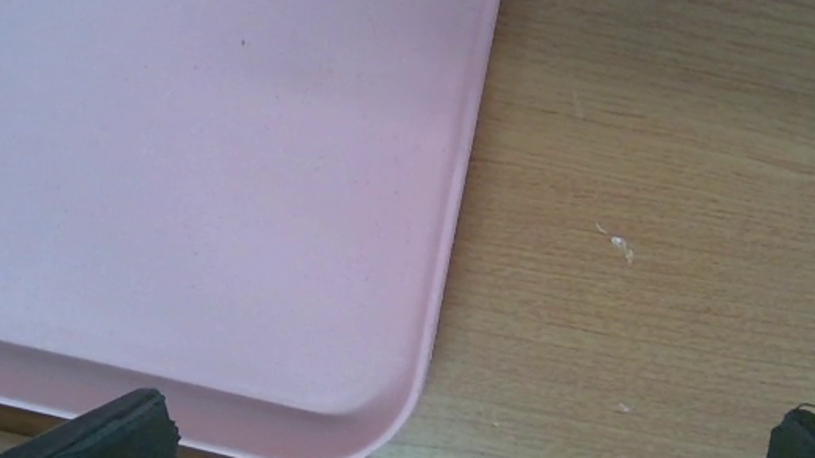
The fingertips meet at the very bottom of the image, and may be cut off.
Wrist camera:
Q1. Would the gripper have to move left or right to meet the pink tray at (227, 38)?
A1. Confirmed: left.

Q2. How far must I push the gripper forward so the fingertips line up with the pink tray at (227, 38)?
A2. About 104mm.

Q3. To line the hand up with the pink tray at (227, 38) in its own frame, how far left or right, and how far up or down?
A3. It's 70mm left and 43mm up.

